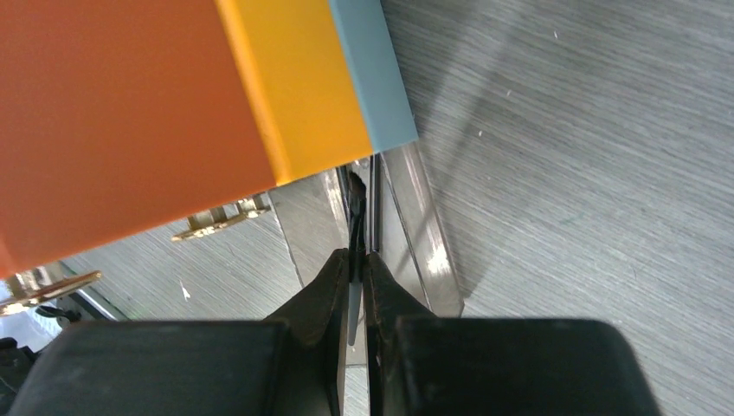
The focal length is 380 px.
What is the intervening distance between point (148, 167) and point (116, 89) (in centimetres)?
1.6

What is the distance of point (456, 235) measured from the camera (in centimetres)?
24.9

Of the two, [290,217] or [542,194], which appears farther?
[290,217]

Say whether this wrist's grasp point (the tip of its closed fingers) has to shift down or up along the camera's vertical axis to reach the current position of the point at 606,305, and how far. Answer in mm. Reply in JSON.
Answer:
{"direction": "down", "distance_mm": 37}

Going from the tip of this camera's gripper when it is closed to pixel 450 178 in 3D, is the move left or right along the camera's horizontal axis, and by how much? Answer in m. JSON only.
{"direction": "right", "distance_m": 0.060}

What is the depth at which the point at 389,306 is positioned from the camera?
0.088m

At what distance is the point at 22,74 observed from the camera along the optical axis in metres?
0.062

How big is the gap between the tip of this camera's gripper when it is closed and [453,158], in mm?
118

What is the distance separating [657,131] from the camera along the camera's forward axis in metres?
0.189

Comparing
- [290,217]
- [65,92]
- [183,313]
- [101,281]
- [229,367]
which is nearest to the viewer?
[229,367]

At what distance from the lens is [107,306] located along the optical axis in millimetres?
464

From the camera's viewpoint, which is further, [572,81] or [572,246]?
[572,246]

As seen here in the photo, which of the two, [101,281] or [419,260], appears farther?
[101,281]

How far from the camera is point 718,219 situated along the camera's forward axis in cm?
18.8

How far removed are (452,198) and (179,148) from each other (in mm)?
188

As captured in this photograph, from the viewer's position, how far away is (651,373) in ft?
0.720

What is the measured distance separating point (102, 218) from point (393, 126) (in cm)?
15.6

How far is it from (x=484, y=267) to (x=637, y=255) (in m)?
0.084

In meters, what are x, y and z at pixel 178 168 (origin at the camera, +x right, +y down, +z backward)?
(-0.041, -0.010, -0.084)

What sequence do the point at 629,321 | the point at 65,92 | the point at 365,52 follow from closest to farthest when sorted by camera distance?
the point at 65,92 < the point at 365,52 < the point at 629,321

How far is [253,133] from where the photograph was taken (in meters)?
0.108

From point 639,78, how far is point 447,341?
0.711 ft

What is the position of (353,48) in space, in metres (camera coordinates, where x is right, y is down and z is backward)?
(-0.004, -0.078, -0.177)

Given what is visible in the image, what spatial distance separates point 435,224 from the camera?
0.828 ft

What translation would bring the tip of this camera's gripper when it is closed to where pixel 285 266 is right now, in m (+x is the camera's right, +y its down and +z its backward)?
(-0.063, 0.028, -0.172)

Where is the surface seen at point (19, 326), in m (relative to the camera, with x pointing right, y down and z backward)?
(-0.498, 0.165, -0.538)

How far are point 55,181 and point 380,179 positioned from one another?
20.4cm
